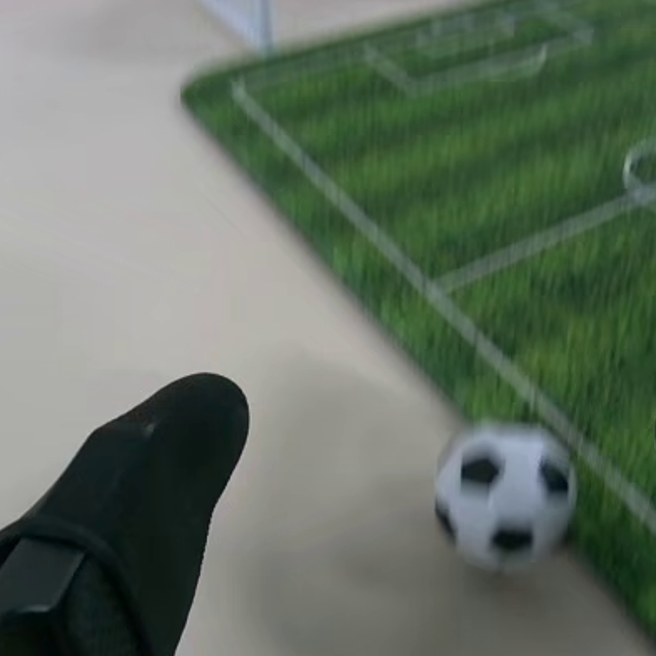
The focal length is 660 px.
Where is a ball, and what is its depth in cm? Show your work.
Position in the image: (506, 494)
Edges: (436, 495), (576, 495)
Apparent size = 576 − 436 = 140 px
Real size ≈ 2.2 cm
Distance from the camera = focal length × real size ÷ apparent size = 660 × 2.2 ÷ 140 = 10.4 cm
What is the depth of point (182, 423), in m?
0.082
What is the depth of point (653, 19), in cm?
23.0
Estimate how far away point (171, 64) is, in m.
0.196
